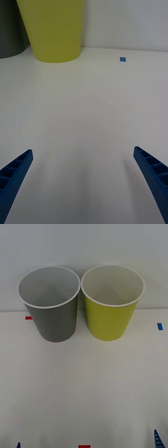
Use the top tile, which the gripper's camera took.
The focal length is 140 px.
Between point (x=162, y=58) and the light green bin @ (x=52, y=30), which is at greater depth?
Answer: point (x=162, y=58)
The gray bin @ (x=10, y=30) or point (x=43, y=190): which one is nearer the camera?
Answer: point (x=43, y=190)
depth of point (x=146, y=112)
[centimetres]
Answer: 26.1
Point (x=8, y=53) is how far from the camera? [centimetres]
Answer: 45.0
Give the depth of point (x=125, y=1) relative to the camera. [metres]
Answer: 0.439
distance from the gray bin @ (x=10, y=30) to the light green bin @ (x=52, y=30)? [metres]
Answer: 0.158
